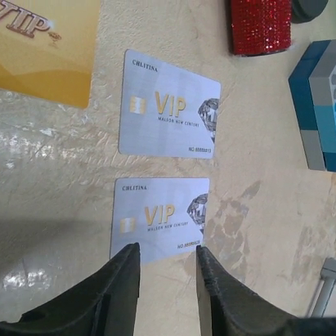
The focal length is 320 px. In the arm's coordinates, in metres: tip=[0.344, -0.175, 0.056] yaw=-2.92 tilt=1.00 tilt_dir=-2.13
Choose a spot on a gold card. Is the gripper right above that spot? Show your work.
Gold card: pixel (8, 42)
Going straight down, the gripper lands at: (111, 231)
Gap right in the picture ≈ -0.047 m
Gap up in the picture ≈ 0.088 m
Picture right, in the arm's axes = (cos(yaw), sin(yaw)) = (cos(-2.92), sin(-2.92)) = (-0.976, -0.220)
Picture up, in the arm's axes = (-sin(yaw), cos(yaw)) = (0.220, -0.976)
Move = gap right × picture right + gap up × picture up = -0.047 × (-0.976, -0.220) + 0.088 × (0.220, -0.976) = (0.065, -0.076) m
Target = tip + move = (0.344, -0.175) + (0.065, -0.076) = (0.409, -0.251) m
Length of the move = √(0.065² + (-0.076)²) = 0.100 m
Lined up (within 0.02 m)? 0.100 ≥ 0.02, so no
